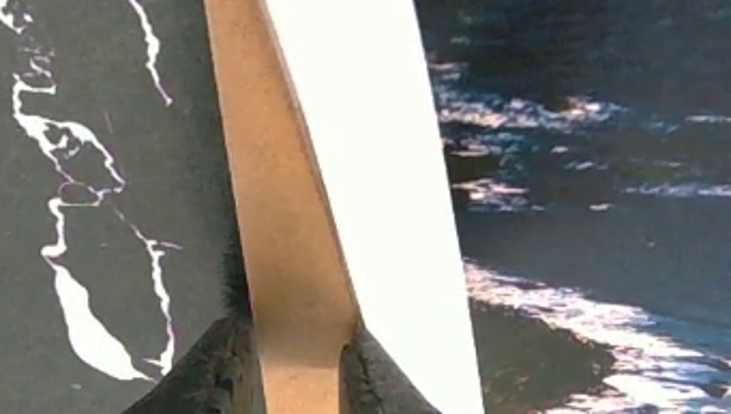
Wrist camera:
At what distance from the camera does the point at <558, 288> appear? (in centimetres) 14.1 cm
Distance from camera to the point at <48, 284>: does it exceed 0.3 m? No
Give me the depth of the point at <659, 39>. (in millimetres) 117 mm
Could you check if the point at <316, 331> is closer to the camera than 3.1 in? No
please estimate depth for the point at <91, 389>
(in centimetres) 15.9 cm
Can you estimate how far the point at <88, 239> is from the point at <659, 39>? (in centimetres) 8.5 cm
